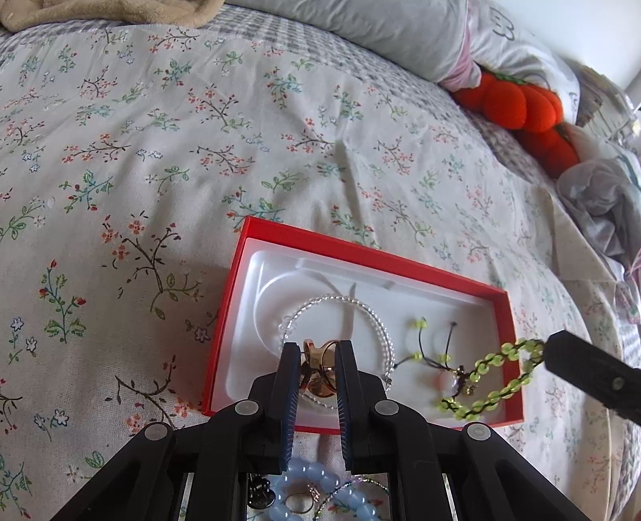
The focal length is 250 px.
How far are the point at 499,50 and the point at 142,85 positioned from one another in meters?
0.834

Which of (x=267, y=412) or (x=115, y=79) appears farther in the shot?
(x=115, y=79)

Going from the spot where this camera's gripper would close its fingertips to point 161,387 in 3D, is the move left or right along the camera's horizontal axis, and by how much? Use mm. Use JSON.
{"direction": "left", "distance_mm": 82}

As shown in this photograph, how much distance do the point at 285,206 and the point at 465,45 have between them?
2.026 feet

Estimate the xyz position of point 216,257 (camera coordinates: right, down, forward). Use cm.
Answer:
(-6.6, -0.8, 17.8)

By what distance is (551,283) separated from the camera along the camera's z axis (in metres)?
0.342

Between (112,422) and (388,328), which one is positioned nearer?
(112,422)

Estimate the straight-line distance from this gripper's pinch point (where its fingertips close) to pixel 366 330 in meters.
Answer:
0.034

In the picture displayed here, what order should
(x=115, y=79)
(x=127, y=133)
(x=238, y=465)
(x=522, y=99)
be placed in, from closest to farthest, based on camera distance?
(x=238, y=465), (x=127, y=133), (x=115, y=79), (x=522, y=99)

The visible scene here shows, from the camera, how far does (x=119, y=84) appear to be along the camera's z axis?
0.769ft

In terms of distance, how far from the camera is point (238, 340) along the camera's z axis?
128 millimetres

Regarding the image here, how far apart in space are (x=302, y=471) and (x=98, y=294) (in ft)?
0.498

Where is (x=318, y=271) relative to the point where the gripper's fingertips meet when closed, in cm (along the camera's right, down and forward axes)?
(-0.1, -3.4, 2.9)

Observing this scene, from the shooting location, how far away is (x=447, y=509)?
40 millimetres

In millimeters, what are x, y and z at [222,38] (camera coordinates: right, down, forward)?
(-120, -279, 259)

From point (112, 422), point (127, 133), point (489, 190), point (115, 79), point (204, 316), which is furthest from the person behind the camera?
point (489, 190)

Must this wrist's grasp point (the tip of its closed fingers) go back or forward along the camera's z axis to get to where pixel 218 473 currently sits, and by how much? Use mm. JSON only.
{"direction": "back", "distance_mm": 80}

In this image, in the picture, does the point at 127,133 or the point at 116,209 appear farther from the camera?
the point at 127,133

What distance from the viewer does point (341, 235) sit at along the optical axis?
0.728 feet

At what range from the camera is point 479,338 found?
0.171 meters

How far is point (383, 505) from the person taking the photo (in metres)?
0.136

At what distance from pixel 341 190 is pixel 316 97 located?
5.55 inches

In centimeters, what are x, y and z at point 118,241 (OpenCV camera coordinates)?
(-12.7, -1.8, 15.3)

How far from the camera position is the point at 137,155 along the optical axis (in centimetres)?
18.9

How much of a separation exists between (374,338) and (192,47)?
0.363m

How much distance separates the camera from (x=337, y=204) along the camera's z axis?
0.242 m

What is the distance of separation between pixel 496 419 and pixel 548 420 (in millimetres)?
173
